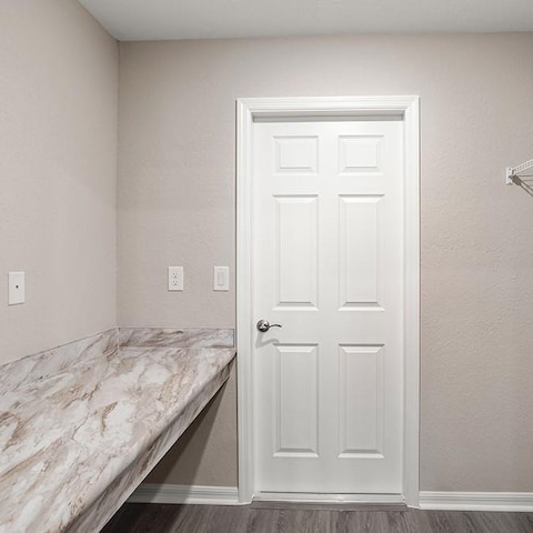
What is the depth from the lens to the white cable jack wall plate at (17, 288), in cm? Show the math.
Edge pixels: (16, 271), (16, 305)
Real size across the view ≈ 12.4 cm
Apparent size = 305 - 271 = 34 px
Focal length ≈ 430 px
Depth = focal length × real size / apparent size = 430 × 12.4 / 34 = 156.8 cm
